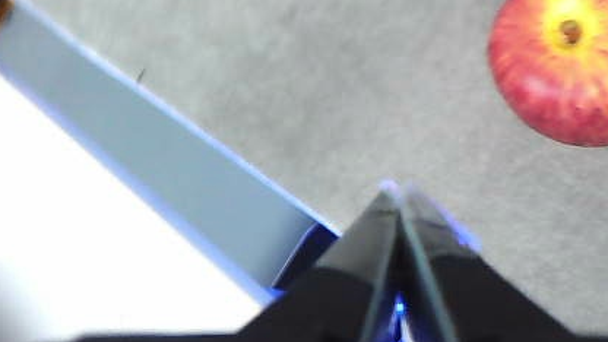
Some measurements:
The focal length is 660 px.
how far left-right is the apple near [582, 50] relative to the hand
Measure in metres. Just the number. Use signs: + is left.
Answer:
-0.07
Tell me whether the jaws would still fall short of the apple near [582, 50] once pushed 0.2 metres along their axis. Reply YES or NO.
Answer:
NO
